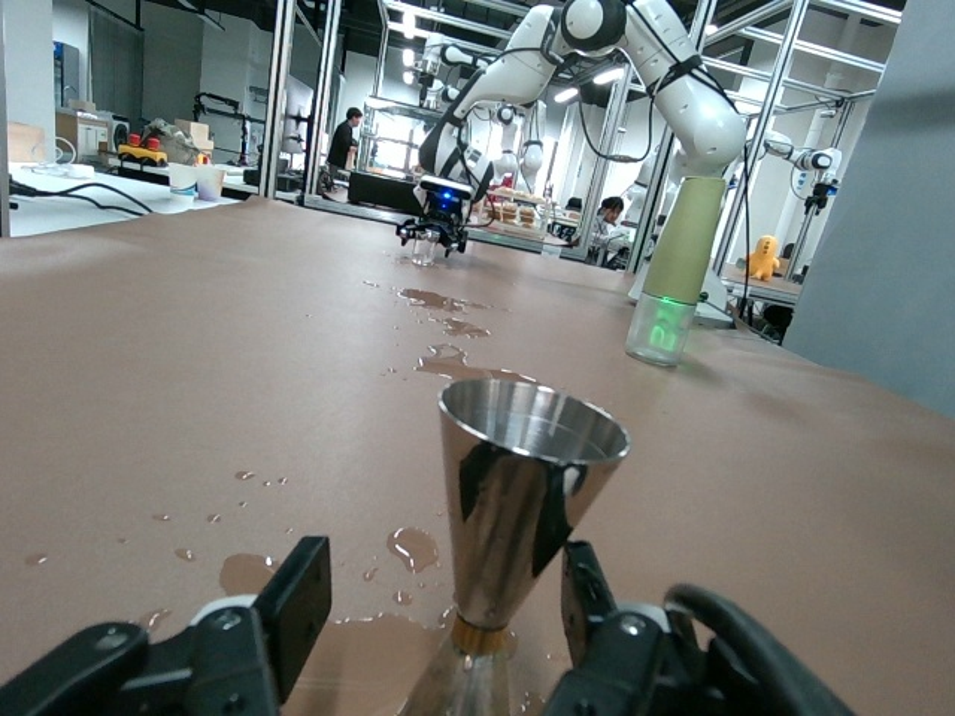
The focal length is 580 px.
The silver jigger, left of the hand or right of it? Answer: Right.
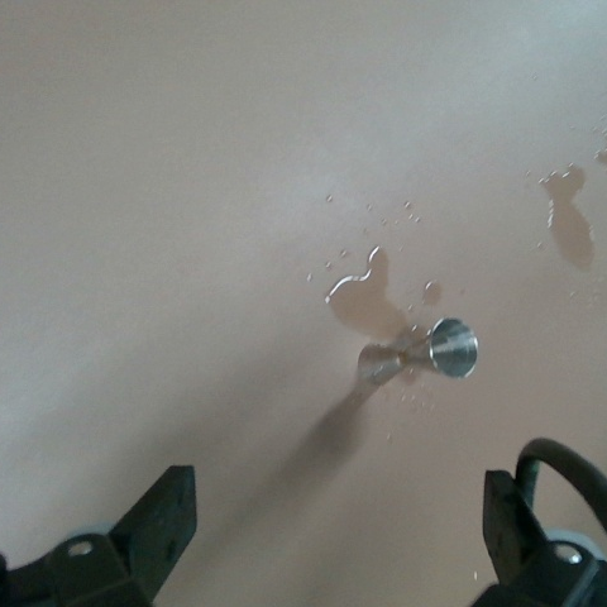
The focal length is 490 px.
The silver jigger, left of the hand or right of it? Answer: Right.
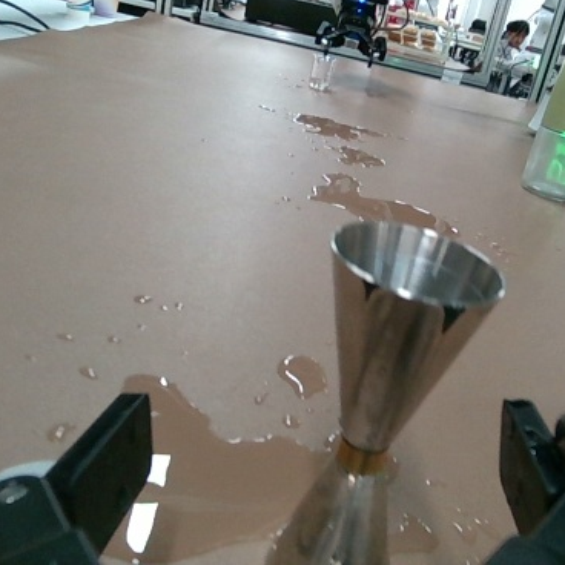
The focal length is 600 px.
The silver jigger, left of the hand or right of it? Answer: Right.
